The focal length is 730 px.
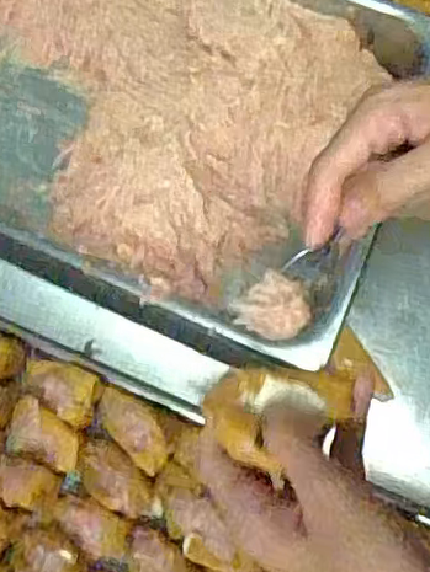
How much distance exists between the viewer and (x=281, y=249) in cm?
60.9

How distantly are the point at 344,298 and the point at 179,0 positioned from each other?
0.315 m

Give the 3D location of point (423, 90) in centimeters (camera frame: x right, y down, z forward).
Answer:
(10.6, -10.0, 36.4)

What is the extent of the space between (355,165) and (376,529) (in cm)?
16.7

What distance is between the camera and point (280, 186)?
60.6 cm

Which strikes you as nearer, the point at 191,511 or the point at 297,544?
the point at 297,544

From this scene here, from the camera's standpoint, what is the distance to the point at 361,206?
37.0cm

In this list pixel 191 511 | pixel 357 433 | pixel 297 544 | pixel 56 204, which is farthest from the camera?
pixel 56 204

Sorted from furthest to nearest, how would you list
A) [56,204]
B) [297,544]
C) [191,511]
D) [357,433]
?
[56,204]
[191,511]
[357,433]
[297,544]

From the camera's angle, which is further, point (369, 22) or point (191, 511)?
point (369, 22)

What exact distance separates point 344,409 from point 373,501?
0.049m

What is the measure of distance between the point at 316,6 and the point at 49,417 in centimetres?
41.4

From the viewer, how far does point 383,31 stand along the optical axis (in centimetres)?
62.3

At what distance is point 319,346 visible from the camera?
0.532 m

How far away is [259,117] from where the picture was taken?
2.004 ft

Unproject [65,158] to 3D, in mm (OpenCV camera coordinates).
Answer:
(-128, -110, 611)

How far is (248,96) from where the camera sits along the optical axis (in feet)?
2.008

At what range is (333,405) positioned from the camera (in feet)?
1.292

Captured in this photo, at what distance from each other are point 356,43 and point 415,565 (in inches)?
16.78

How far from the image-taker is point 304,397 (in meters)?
0.396

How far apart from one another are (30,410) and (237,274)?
18.9 cm

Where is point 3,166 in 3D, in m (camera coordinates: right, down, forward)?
(-0.189, -0.107, 0.635)

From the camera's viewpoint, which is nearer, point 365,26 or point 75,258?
point 75,258
